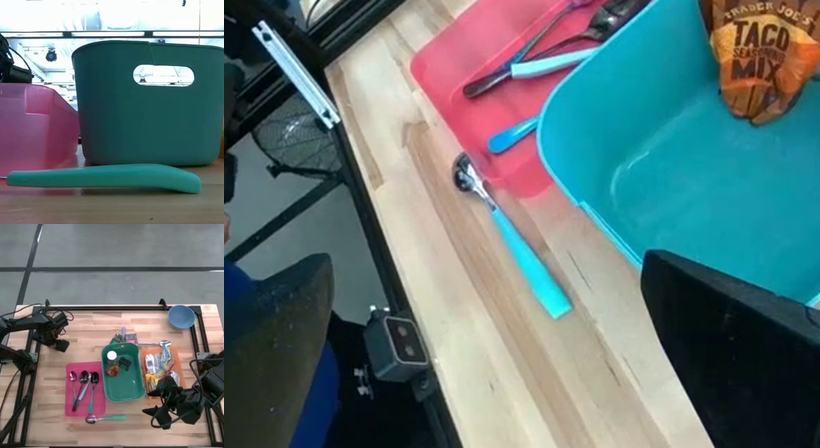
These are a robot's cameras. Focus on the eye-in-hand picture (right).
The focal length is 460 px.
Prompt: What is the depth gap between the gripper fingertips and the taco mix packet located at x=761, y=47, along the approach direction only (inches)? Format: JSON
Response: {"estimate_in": 8.7}

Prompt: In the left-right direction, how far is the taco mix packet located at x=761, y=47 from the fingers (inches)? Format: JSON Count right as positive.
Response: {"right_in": 7.6}

